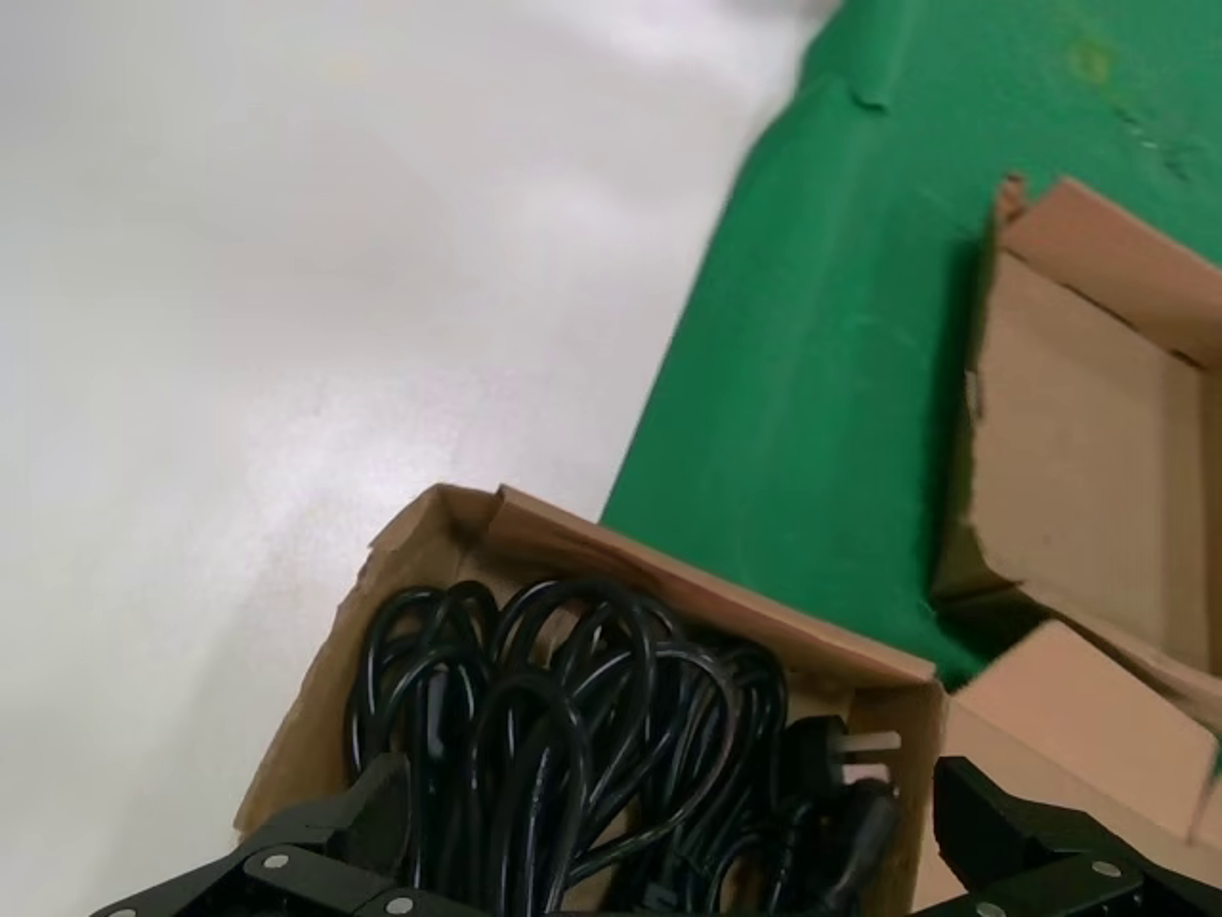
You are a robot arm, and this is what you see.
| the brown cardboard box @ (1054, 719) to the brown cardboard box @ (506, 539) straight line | 23.3 cm |
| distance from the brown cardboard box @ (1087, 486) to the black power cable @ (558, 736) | 34.0 cm |
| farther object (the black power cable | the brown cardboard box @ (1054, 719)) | the brown cardboard box |
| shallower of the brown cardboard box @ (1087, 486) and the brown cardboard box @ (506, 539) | the brown cardboard box @ (506, 539) |
